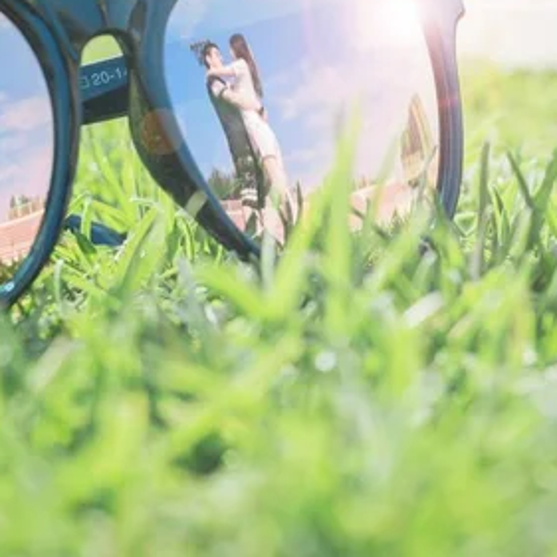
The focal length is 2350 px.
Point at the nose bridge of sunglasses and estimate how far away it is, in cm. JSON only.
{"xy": [98, 16], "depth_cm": 37.4}
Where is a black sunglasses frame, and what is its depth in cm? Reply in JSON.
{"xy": [54, 32], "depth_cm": 37.3}
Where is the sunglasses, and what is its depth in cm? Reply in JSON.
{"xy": [4, 104], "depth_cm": 36.9}
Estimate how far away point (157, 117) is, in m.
0.372
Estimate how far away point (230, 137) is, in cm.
37.8
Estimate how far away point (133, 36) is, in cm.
37.5
